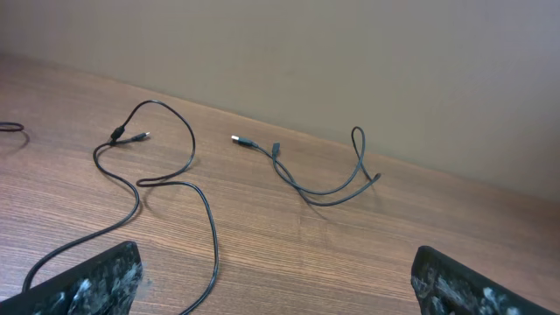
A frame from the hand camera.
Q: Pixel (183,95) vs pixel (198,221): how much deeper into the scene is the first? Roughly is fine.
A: 28 cm
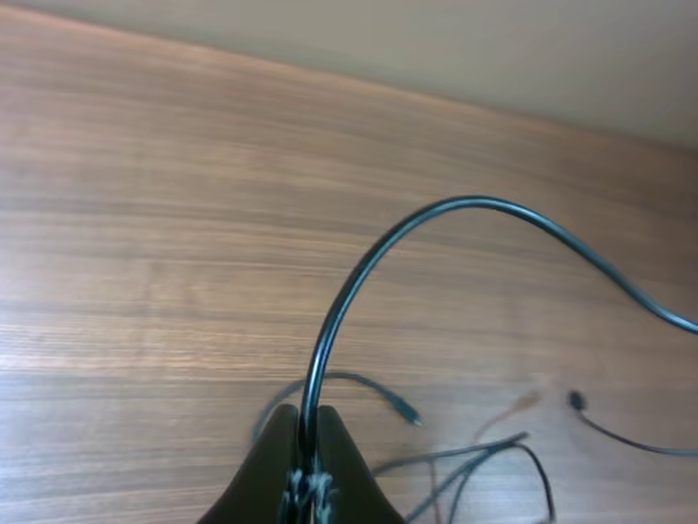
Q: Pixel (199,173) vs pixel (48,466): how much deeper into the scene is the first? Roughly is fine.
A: 15 cm
